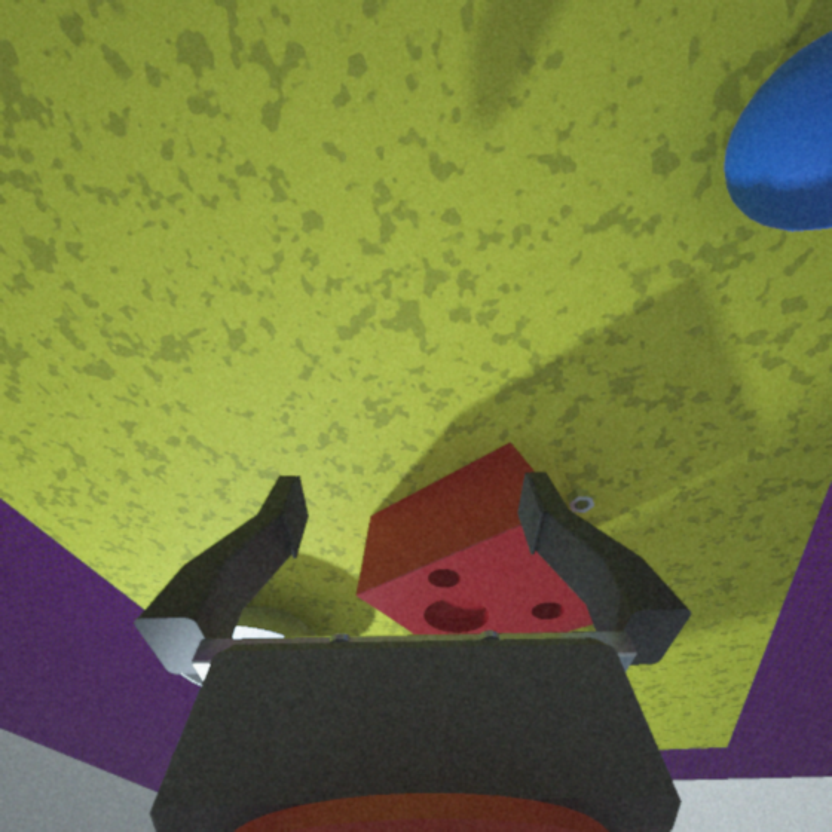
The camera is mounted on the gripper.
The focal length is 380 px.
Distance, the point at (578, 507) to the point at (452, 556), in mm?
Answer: about 94 millimeters
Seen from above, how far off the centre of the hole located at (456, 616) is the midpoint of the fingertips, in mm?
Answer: about 108 millimeters
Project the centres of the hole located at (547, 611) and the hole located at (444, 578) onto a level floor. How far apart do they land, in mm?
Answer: about 62 millimeters
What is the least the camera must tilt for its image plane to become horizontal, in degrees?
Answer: about 35°
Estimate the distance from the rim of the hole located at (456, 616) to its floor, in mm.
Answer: about 8 millimeters
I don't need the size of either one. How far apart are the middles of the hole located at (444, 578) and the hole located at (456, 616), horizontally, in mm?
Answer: about 36 millimeters
